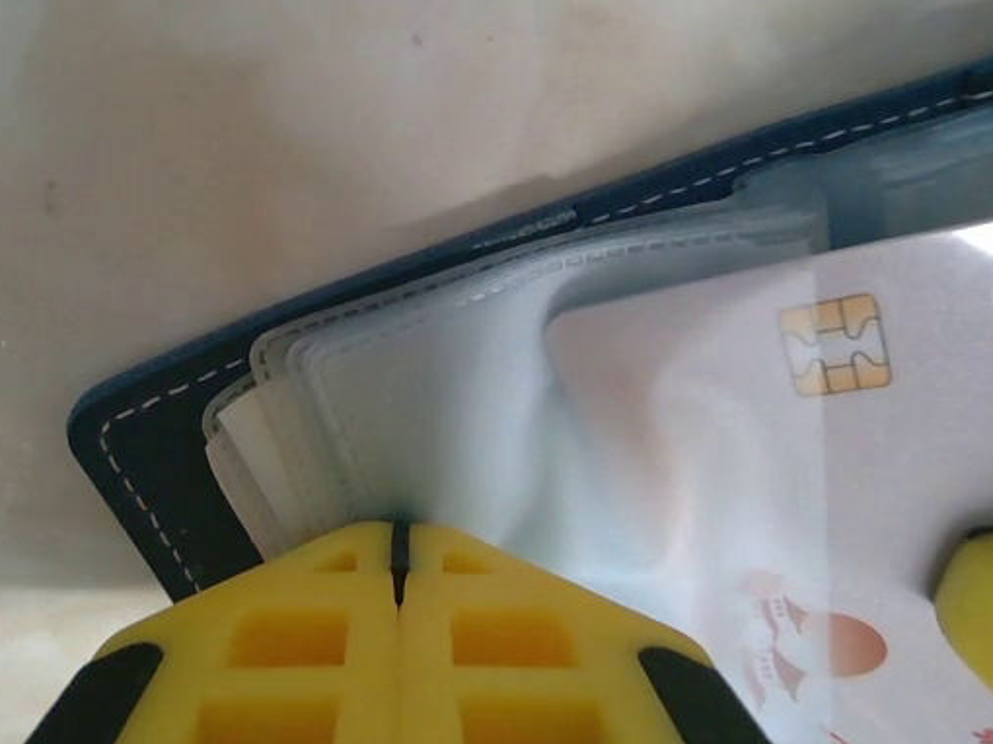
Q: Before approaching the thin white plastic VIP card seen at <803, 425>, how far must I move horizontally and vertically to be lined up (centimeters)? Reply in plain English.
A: 4.5 centimetres to the right and 2.1 centimetres up in the gripper's own frame.
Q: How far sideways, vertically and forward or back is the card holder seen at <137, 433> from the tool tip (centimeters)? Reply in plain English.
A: 2.9 centimetres to the left, 2.1 centimetres up and 0.1 centimetres back from the fingertips.
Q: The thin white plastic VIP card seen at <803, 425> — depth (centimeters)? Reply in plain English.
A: Close to 8.4 centimetres.
